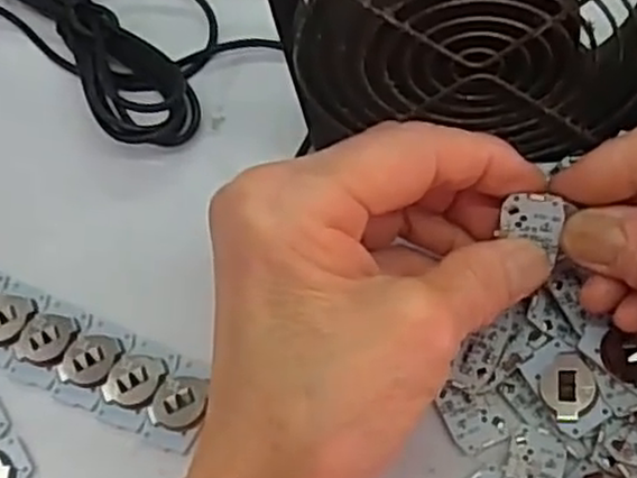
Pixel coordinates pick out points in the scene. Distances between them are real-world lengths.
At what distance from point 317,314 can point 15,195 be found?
18.0 cm

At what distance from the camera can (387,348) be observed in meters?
0.18

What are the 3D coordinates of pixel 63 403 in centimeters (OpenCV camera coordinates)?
(-8.3, 5.5, 27.7)

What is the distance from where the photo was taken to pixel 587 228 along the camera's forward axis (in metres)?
0.21

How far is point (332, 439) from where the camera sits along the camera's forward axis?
18.0 cm

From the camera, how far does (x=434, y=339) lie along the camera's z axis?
18.3 centimetres

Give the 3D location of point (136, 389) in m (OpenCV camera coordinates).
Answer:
(-0.058, 0.050, 0.271)

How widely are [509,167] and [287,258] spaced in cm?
6.8

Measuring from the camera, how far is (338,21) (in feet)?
0.75

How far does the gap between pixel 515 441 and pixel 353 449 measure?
3.18 inches

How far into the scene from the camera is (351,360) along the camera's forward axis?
0.18 m

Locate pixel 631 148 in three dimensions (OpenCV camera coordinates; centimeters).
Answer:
(8.2, -2.4, 19.5)

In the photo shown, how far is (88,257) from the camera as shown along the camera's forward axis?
0.30 m

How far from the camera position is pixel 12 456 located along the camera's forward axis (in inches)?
10.61

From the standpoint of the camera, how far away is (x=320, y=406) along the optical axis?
0.18 m

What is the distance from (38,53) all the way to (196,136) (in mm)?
85

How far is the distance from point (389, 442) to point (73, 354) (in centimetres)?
13.5

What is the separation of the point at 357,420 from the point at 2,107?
0.747 feet
